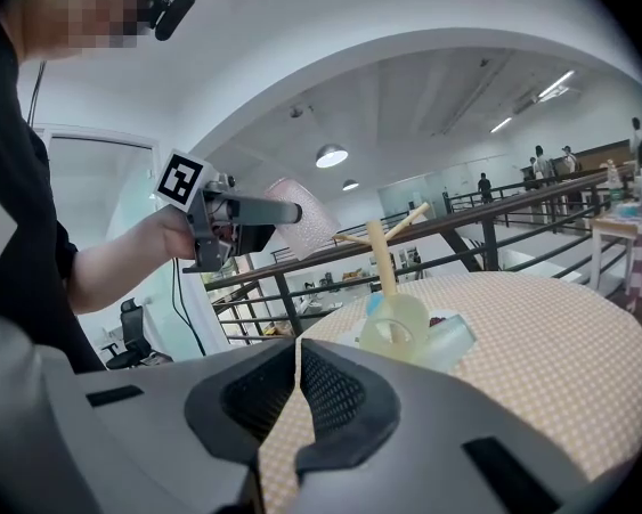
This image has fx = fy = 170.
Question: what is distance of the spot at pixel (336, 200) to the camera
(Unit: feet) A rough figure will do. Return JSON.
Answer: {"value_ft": 21}

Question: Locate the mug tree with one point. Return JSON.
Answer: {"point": [375, 250]}

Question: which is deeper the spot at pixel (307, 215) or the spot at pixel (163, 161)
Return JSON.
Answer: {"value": "spot at pixel (163, 161)"}

